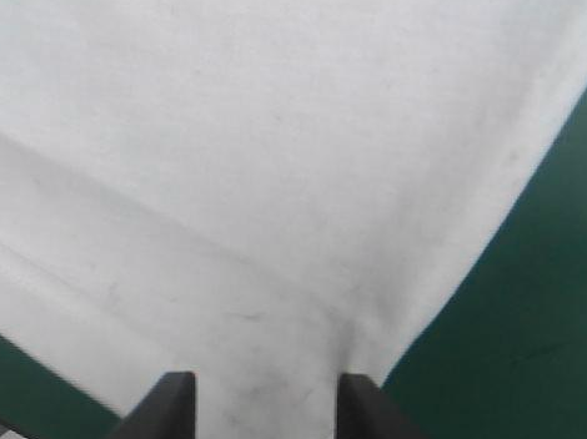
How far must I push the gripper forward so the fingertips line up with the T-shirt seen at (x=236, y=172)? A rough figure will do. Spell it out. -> forty-one millimetres
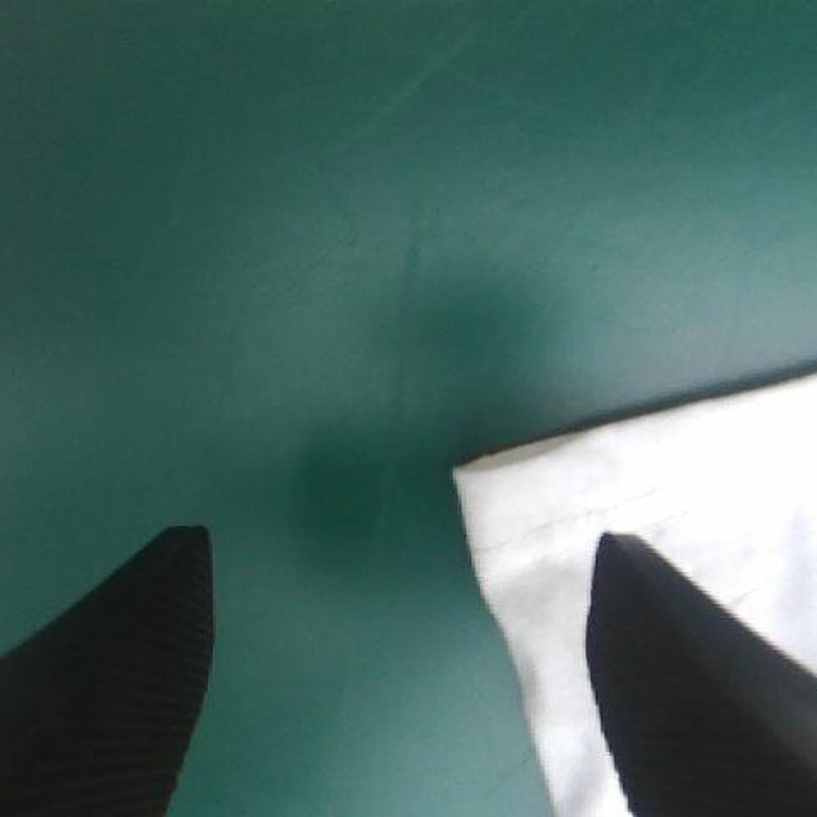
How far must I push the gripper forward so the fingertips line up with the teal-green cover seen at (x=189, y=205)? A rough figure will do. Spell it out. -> fifty-nine millimetres
